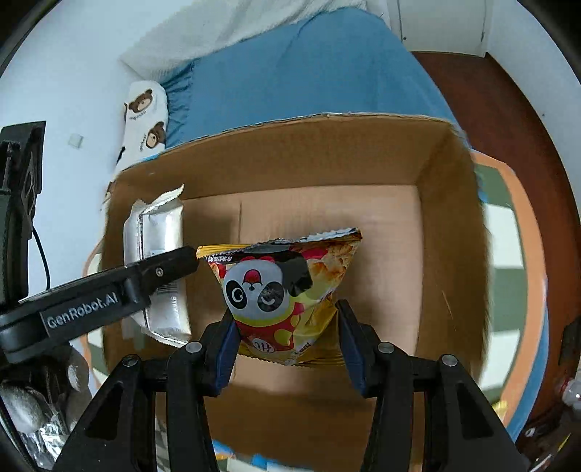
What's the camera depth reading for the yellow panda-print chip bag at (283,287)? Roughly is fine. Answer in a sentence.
The depth is 9 centimeters.
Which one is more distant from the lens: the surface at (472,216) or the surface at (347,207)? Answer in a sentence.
The surface at (347,207) is the farther one.
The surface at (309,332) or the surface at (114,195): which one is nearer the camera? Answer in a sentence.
Pretty sure it's the surface at (309,332).
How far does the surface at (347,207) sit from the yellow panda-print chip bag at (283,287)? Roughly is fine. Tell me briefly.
Roughly 15 centimeters.
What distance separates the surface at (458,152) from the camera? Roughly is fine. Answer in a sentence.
It's roughly 10 centimeters from the lens.
